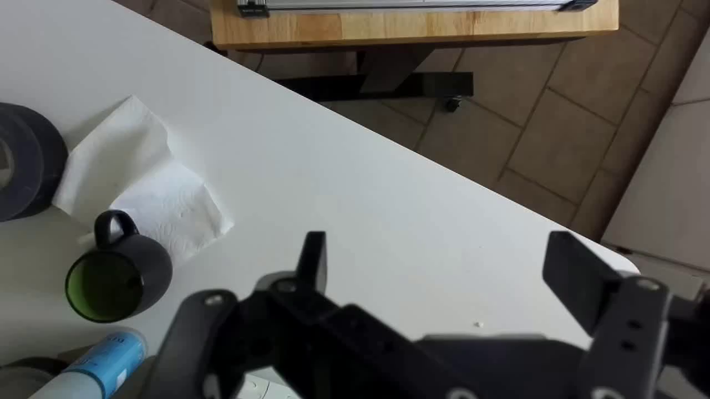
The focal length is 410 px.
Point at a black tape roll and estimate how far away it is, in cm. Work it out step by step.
Location: (39, 160)
Endpoints: (34, 110), (34, 214)
Span in pixels = 214 − 110 = 104 px
Physical span ≈ 13.9 cm
Depth = focal length × physical span / span in pixels = 410 × 13.9 / 104 = 54.8 cm
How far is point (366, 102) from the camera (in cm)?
139.2
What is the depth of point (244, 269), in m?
0.602
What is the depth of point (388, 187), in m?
0.609
